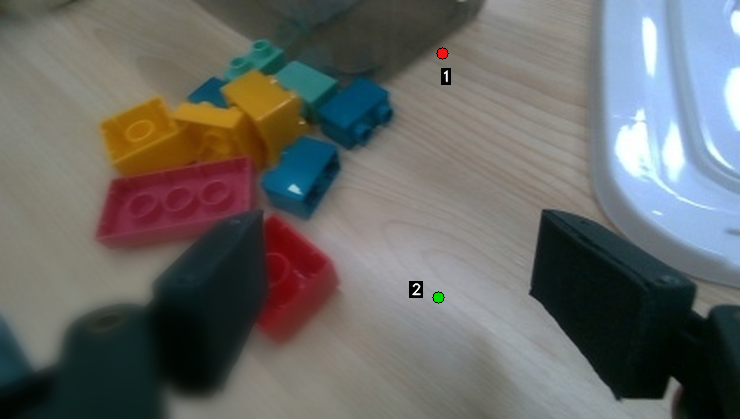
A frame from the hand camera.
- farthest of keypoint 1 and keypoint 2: Keypoint 1
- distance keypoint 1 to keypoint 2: 0.146m
